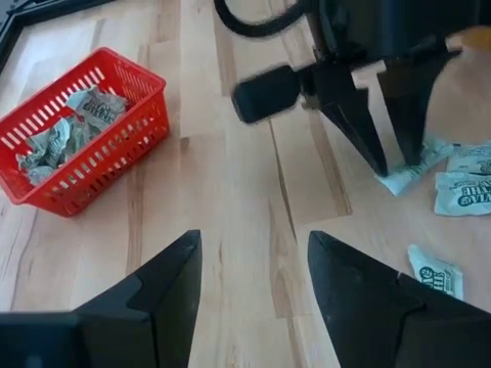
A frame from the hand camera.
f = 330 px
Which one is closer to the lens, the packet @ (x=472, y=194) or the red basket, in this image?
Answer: the packet
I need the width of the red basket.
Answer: about 5.9 in
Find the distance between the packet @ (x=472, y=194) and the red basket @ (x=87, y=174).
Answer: about 11.2 in
